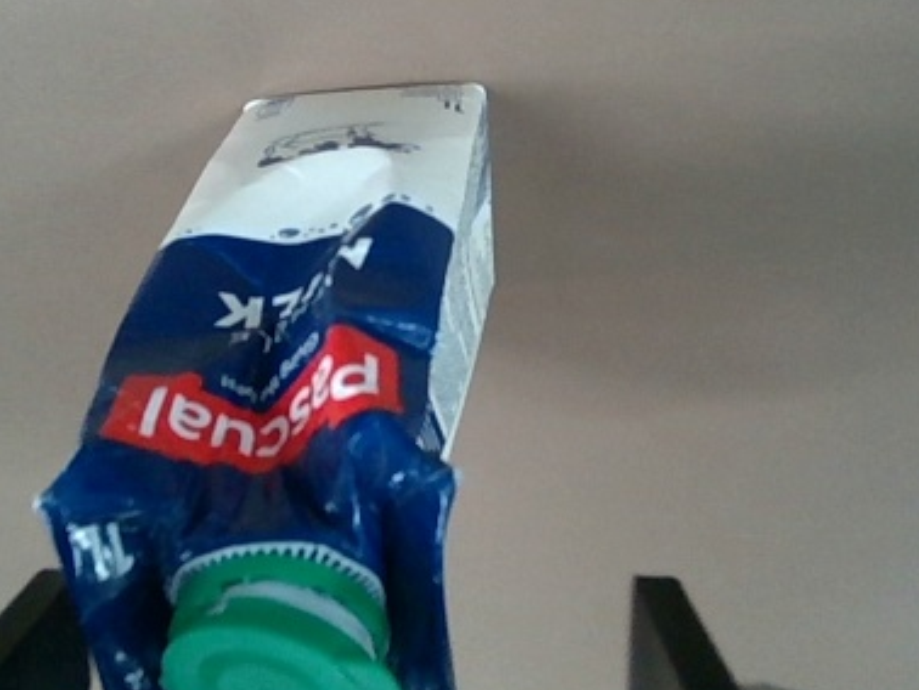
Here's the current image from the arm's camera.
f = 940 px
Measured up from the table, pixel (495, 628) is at 0 millimeters.
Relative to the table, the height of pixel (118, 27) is 0 millimeters.
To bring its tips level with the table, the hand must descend 161 millimeters.
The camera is 280 millimeters above the table.
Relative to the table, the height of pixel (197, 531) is 184 millimeters.
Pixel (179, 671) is 195 millimeters above the table.
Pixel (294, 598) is 192 millimeters above the table.
